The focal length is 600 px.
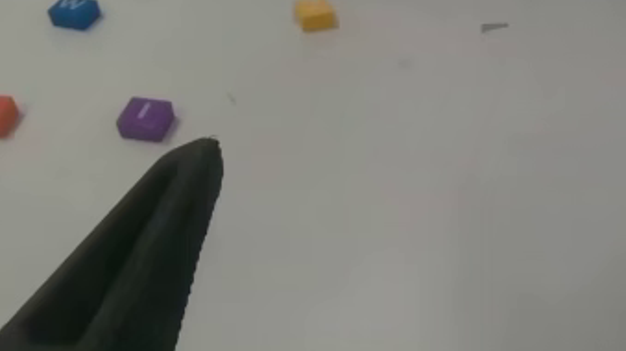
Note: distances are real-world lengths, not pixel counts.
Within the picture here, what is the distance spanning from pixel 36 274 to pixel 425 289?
0.748ft

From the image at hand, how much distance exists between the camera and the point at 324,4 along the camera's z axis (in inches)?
21.46

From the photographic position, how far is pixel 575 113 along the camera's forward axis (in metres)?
0.460

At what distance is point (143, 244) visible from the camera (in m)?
0.098

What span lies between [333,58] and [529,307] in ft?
0.896

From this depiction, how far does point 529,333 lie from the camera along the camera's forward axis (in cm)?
32.8

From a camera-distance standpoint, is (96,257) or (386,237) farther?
(386,237)

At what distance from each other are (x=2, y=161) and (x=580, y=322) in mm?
392

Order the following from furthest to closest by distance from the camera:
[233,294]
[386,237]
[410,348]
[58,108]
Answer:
[58,108] → [386,237] → [233,294] → [410,348]

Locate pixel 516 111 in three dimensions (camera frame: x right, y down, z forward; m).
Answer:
(0.162, -0.051, 0.463)

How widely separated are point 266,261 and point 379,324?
0.080 m

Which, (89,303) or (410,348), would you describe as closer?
(89,303)

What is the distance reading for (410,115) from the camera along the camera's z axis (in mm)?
462

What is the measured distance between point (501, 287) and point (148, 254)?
0.969 feet

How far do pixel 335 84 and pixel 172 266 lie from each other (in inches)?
15.81

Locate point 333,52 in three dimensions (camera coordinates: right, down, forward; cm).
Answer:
(1.9, -10.5, 52.0)

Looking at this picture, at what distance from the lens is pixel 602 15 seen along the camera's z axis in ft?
1.834

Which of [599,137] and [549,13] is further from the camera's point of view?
[549,13]

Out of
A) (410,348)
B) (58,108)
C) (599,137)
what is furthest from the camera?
(58,108)

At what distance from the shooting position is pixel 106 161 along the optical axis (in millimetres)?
436

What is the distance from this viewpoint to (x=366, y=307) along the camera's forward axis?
0.345 m

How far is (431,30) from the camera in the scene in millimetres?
543

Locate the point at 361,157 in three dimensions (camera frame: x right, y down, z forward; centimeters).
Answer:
(3.5, -1.2, 43.1)
